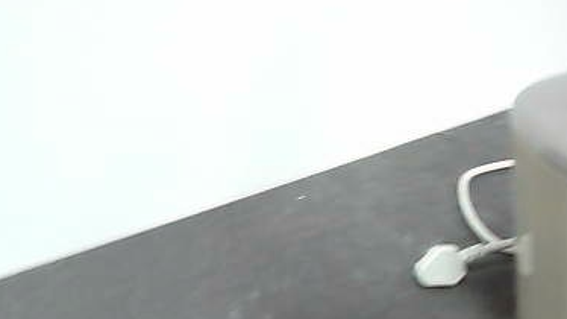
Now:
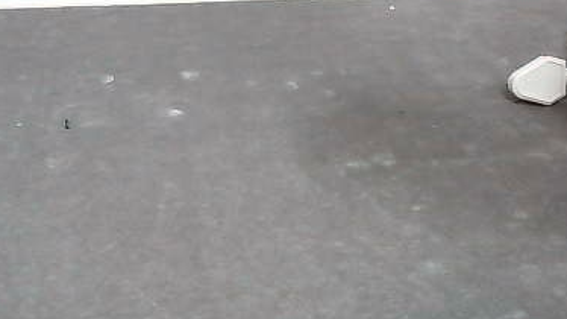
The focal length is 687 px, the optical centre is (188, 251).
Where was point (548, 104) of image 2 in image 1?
[454, 284]
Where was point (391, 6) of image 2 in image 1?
[301, 195]
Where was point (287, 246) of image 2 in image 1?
out of view
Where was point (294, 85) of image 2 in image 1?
[237, 316]
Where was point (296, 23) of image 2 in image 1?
[224, 238]
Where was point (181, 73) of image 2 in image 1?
out of view
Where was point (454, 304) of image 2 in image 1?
out of view
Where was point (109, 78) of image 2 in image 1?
out of view
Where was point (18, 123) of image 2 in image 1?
out of view
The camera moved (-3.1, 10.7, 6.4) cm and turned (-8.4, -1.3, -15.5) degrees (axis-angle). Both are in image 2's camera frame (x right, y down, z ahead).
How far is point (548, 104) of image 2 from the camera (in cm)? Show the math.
Same point in image 1: (454, 284)
Lens distortion: small
Without the rotation = (454, 284) rotated by (8.4, 1.3, 15.5) degrees = (466, 257)
Parallax in y = 257 − 104 = 153 px
Pixels from centre = 257 − 251 = 6 px
Depth = (focal length × move down − pixels from centre × move ahead) ÷ parallax = (687 × 10.7 − 6 × 6.4) ÷ 153 = (7350.9 − 38.4) ÷ 153 = 7312.5 ÷ 153 = 47.8 cm
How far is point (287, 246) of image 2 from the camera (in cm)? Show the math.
Same point in image 1: out of view, so can't triangulate
Depth by eye ≈ 35.2 cm
